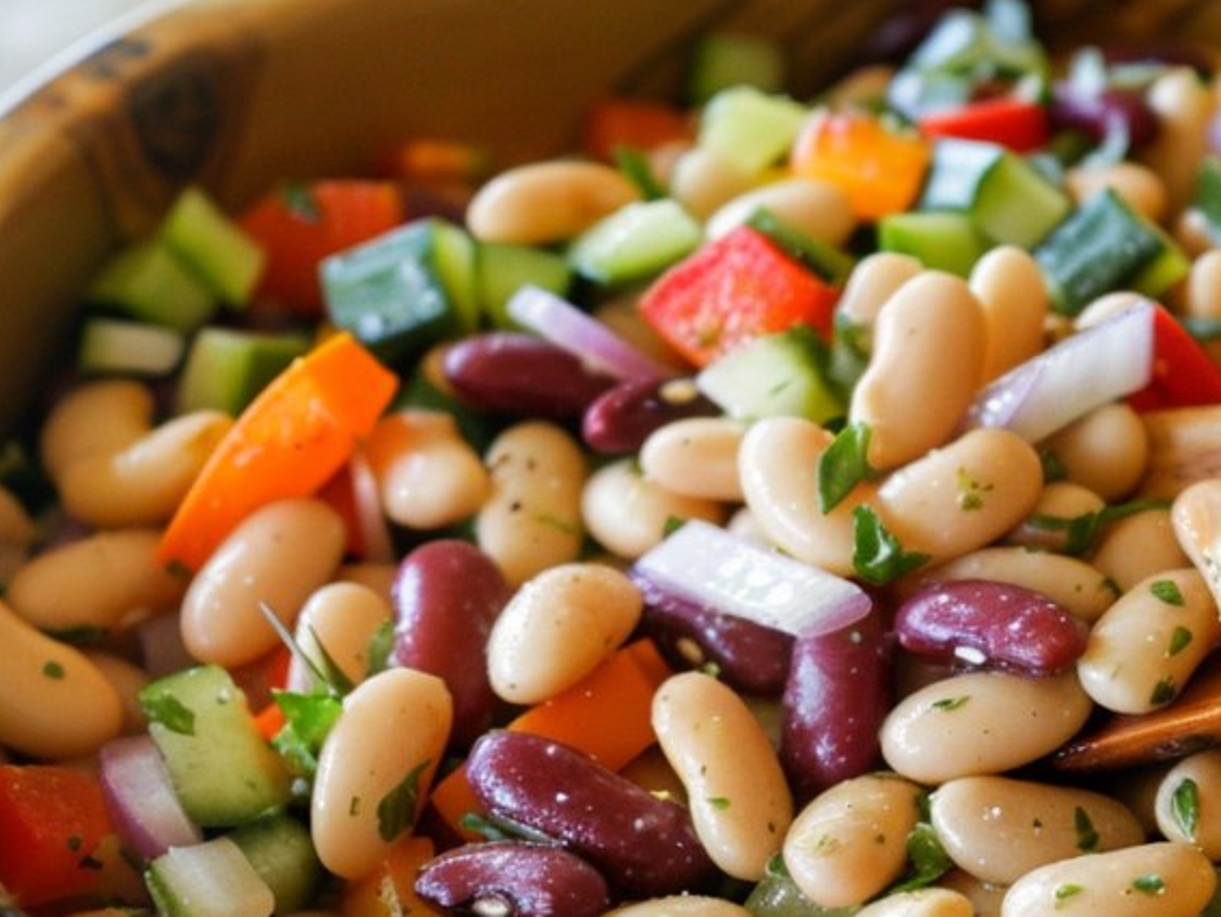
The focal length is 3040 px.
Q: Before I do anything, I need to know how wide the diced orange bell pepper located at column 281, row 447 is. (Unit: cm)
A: 0.8 centimetres.
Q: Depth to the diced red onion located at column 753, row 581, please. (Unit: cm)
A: 21.9 centimetres.
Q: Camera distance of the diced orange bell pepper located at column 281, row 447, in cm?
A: 23.6 centimetres.
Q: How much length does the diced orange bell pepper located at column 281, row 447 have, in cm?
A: 2.3 centimetres.
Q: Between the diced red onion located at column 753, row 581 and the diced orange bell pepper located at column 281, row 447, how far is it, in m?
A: 0.042 metres.
